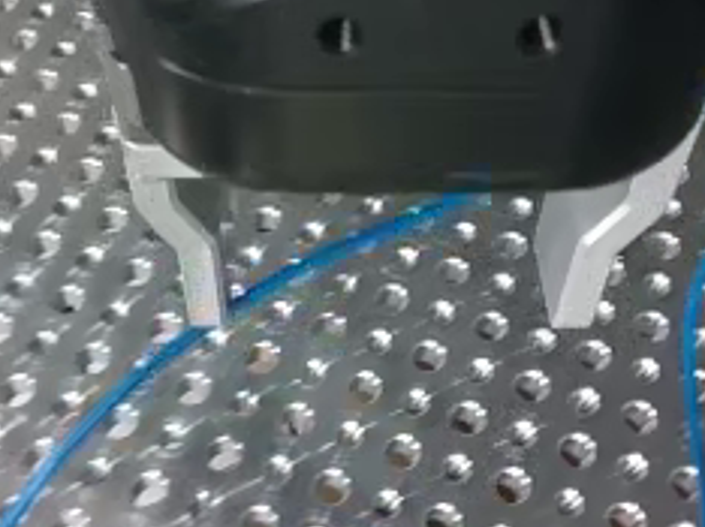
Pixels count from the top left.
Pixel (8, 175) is 0.0 in above the work surface.
